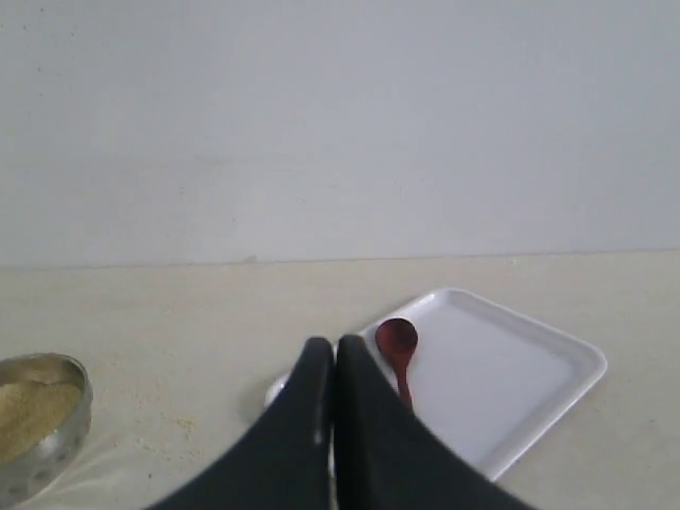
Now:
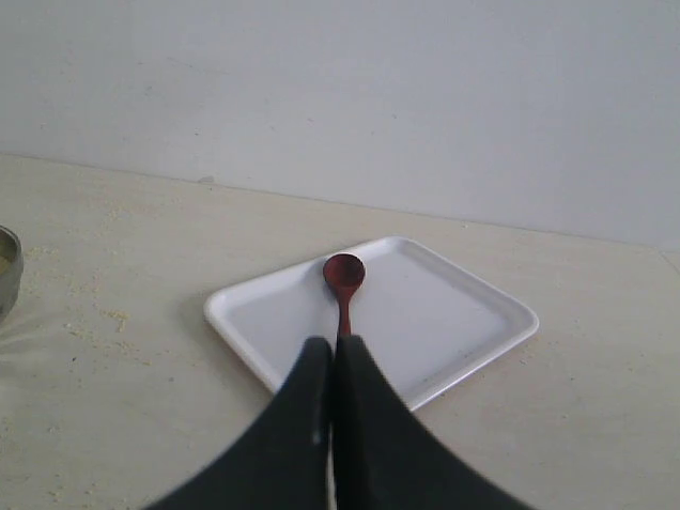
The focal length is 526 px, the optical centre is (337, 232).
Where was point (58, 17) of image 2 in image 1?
[91, 138]
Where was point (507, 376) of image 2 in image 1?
[584, 429]
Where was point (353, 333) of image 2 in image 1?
[413, 402]
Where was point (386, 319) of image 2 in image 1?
[447, 382]
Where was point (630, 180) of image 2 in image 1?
[675, 188]
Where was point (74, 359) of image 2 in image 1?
[150, 476]
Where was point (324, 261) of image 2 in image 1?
[375, 328]
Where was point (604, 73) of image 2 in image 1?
[624, 90]
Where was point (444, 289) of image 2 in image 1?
[501, 338]
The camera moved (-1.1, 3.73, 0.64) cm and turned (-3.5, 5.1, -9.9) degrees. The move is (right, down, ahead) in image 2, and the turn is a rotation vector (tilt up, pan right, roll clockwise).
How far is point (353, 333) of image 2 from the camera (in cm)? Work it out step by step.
In image 1: (413, 402)
Lens distortion: small
Corrected for the turn = (413, 402) rotated by (3.5, -5.1, 9.9) degrees = (338, 373)
Parallax in y = 373 - 333 = 40 px
Pixels from centre = 373 - 232 = 141 px
Depth = (focal length · move down - pixels from centre · move ahead) / parallax = (526 · 3.73 - 141 · 0.64) / 40 = (1961.98 - 90.24) / 40 = 1871.74 / 40 = 46.8 cm
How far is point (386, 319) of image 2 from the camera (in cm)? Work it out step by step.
In image 1: (447, 382)
Lens distortion: small
Corrected for the turn = (447, 382) rotated by (3.5, -5.1, 9.9) degrees = (374, 358)
Parallax in y = 358 - 319 = 39 px
Pixels from centre = 358 - 232 = 126 px
Depth = (focal length · move down - pixels from centre · move ahead) / parallax = (526 · 3.73 - 126 · 0.64) / 39 = (1961.98 - 80.64) / 39 = 1881.34 / 39 = 48.2 cm
